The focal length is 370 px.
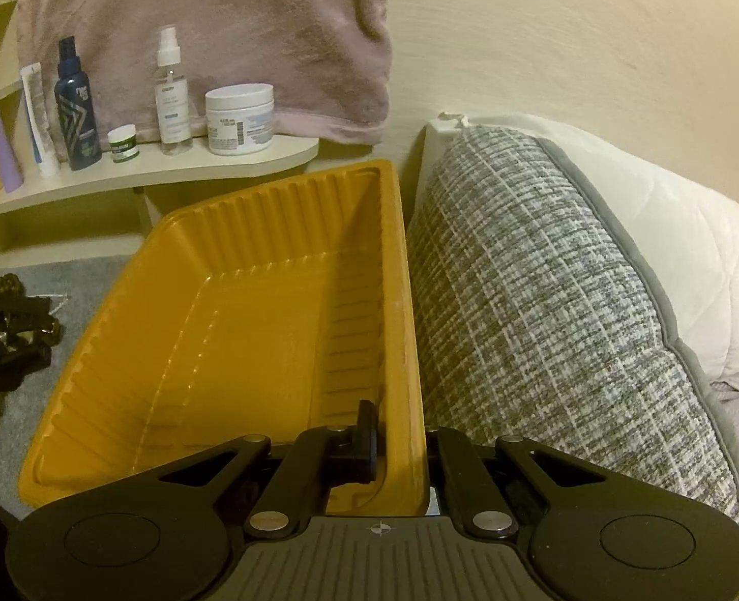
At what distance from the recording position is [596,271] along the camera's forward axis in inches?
6.62

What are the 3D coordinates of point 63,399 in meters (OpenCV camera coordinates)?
(-0.151, 0.045, 0.137)

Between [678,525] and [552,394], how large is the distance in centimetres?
12.1

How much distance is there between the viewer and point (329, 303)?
23.6cm

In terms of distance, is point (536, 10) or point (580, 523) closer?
point (580, 523)

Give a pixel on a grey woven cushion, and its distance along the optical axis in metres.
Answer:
(533, 299), 0.179 metres

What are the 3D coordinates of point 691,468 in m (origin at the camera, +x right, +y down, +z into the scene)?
(0.135, 0.069, 0.104)

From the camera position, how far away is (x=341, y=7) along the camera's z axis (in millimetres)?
260

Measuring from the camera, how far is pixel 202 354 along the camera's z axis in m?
0.224

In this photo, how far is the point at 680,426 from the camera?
0.116 metres

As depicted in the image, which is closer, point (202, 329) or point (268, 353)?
point (268, 353)

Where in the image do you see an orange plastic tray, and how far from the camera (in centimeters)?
[228, 324], 24.0 centimeters

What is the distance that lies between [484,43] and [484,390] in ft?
1.160

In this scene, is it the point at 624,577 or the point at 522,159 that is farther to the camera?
the point at 522,159

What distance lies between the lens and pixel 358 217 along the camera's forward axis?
0.257m

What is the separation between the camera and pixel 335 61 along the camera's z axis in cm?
29.3

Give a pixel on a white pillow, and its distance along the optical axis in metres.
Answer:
[686,263], 0.281 metres

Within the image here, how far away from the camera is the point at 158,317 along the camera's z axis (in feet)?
0.733

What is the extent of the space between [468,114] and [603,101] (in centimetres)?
18.5

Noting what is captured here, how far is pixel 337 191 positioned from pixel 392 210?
7.2 cm

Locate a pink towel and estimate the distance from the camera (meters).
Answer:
(228, 44), 0.273 meters
